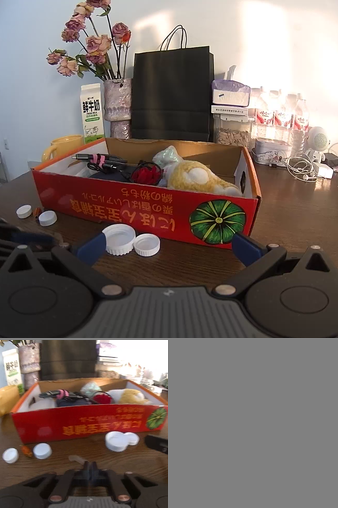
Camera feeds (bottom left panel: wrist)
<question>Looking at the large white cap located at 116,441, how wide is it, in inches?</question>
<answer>About 1.7 inches</answer>
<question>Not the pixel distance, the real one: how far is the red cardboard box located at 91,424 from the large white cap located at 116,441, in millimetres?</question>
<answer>About 52 millimetres</answer>
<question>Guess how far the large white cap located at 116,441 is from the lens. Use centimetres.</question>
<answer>About 19.8 centimetres</answer>
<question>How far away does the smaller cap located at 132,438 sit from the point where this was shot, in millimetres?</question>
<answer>About 213 millimetres</answer>
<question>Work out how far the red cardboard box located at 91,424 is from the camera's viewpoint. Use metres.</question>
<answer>About 0.201 metres</answer>
